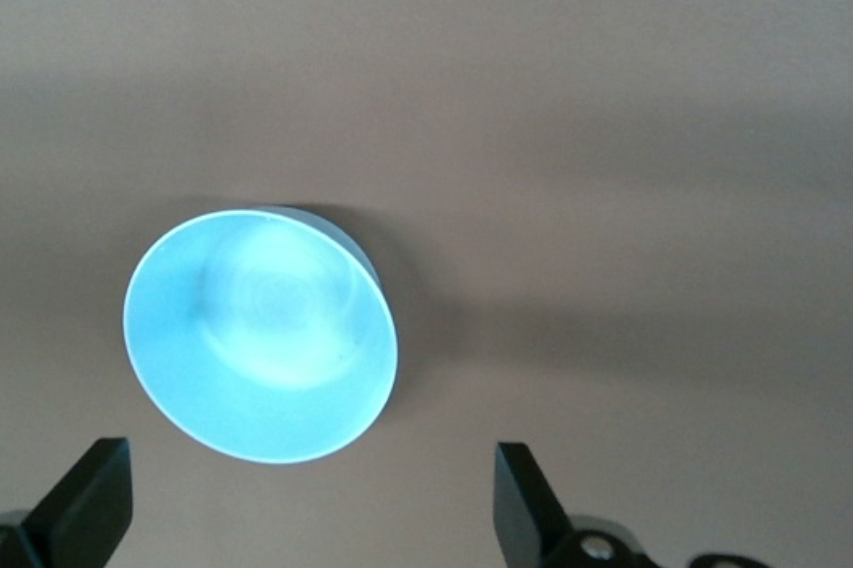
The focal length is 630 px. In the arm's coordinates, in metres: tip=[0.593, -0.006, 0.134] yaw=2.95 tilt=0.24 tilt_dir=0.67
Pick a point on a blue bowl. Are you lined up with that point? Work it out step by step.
Blue bowl: pixel (261, 327)
Spot straight below the gripper: (379, 273)
Gap right in the picture ≈ -0.059 m
Gap up in the picture ≈ -0.031 m
Picture right, in the arm's axes = (cos(yaw), sin(yaw)) = (cos(2.95), sin(2.95)) = (-0.982, 0.190)
Picture up, in the arm's axes = (-sin(yaw), cos(yaw)) = (-0.190, -0.982)
Move = gap right × picture right + gap up × picture up = -0.059 × (-0.982, 0.190) + (-0.031) × (-0.190, -0.982) = (0.064, 0.019) m
Goal = tip + move = (0.593, -0.006) + (0.064, 0.019) = (0.657, 0.013) m
Length of the move = √(0.064² + 0.019²) = 0.067 m
Lined up (within 0.02 m)? 0.067 ≥ 0.02, so no
